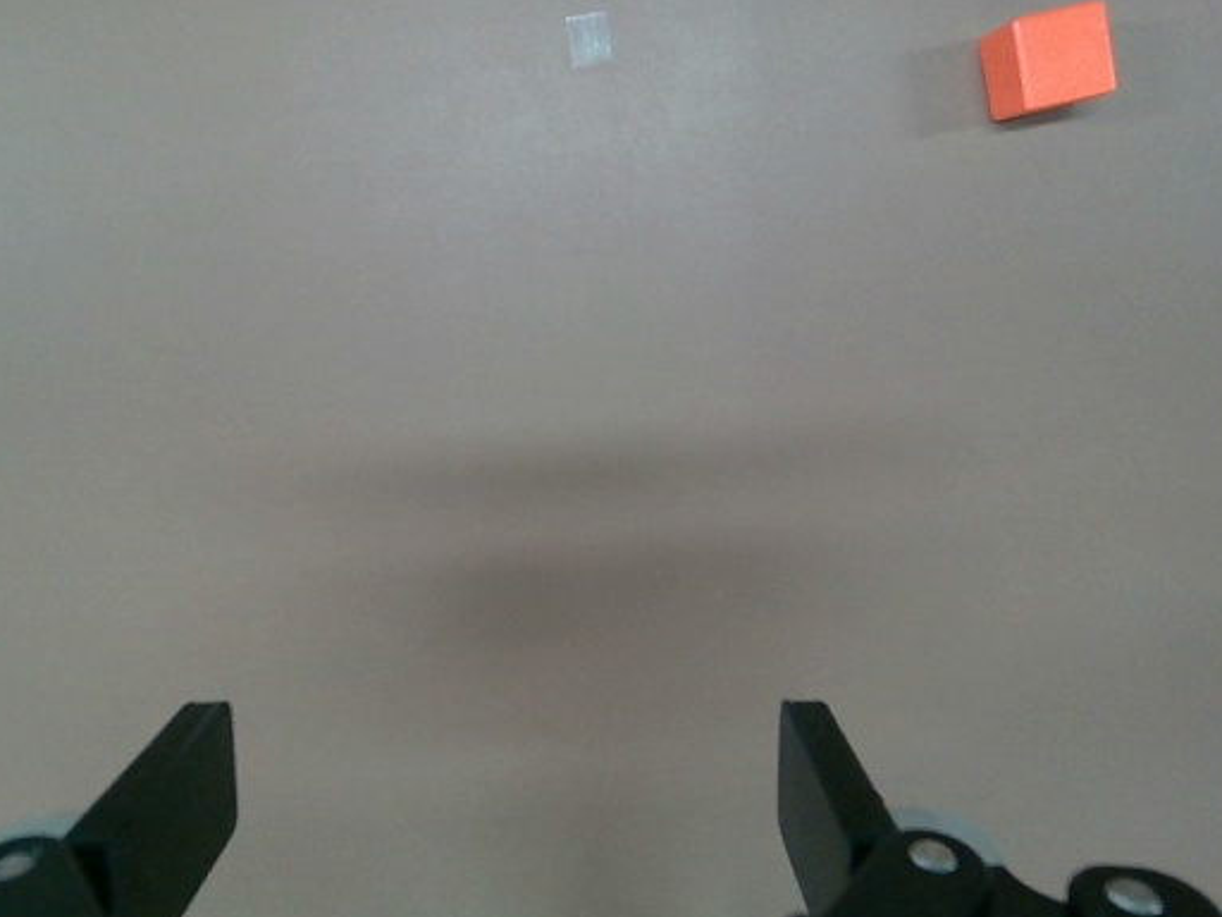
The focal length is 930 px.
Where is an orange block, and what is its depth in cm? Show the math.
Pixel: (1046, 60)
Edges: (1037, 12), (1059, 105)
Size in the image = √((1059 - 1037)² + (105 - 12)²) = 96 px
Real size ≈ 5.1 cm
Distance = focal length × real size / size in the image = 930 × 5.1 / 96 = 49.4 cm
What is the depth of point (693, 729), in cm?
59.8
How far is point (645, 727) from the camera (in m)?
0.599
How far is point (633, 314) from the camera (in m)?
0.566
